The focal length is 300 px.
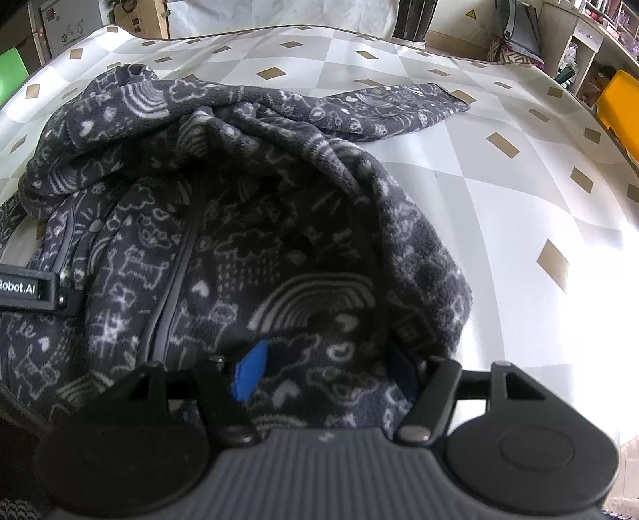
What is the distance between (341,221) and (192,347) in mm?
109

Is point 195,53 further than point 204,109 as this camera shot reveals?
Yes

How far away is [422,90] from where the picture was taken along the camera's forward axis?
1.192 ft

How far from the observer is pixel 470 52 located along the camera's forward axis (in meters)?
1.37

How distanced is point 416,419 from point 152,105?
238 mm

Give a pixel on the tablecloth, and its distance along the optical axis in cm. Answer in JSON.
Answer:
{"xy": [519, 199], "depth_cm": 25.9}

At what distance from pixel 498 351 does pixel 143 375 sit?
7.92 inches

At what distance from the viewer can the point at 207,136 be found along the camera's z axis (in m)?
0.17

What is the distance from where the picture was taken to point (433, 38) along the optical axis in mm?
1344

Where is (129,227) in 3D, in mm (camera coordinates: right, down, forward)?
(-135, -33, 170)

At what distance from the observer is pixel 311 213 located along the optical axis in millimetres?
169

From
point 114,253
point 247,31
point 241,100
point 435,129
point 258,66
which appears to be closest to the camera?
point 114,253

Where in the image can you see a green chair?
[10,67]

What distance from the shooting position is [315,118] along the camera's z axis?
226 mm

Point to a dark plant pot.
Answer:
[411,20]

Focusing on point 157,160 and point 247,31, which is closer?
point 157,160

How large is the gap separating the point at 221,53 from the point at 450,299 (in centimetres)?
71.8

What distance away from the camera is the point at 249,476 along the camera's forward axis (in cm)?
4.3

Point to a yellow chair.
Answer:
(618, 104)

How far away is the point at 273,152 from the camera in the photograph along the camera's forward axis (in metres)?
0.16

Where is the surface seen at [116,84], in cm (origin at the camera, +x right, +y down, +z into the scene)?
(-26.8, -24.5, 24.8)

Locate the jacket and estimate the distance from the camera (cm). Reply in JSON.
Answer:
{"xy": [239, 239], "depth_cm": 18.6}
